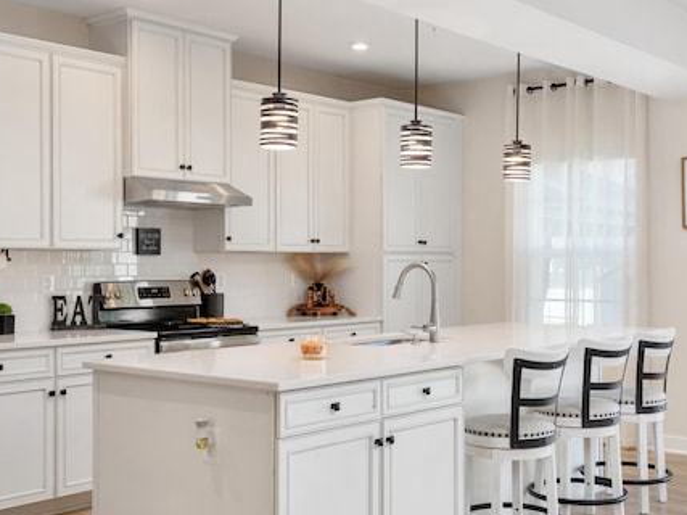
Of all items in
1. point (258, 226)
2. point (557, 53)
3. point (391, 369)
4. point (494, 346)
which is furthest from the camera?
point (258, 226)

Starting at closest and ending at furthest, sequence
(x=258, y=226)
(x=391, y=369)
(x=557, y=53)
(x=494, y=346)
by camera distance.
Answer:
1. (x=391, y=369)
2. (x=494, y=346)
3. (x=557, y=53)
4. (x=258, y=226)

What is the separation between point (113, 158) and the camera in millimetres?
5327

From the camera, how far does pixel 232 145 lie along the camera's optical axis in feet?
19.8

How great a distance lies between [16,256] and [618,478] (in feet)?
11.3

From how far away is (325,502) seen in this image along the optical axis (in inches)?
123

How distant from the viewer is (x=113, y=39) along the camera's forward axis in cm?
543

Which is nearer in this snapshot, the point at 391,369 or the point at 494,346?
the point at 391,369

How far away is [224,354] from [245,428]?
706mm

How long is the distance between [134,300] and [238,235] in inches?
31.7

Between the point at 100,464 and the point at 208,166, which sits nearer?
the point at 100,464

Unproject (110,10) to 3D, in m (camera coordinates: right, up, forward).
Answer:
(-1.33, 1.41, 5.35)

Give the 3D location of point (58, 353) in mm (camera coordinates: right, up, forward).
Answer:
(-1457, -491, 4746)

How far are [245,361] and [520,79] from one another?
4.36m

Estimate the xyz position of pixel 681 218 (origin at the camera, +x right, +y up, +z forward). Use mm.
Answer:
(2352, 274, 6343)

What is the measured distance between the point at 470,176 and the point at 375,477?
14.6 feet

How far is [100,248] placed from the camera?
17.3 feet

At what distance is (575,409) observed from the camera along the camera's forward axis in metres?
4.29

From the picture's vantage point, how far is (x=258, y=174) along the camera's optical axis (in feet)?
20.5

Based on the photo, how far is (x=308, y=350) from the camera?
11.9 feet

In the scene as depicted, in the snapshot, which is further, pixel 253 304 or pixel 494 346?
pixel 253 304

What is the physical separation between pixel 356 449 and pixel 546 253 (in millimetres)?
3932

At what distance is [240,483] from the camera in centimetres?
307
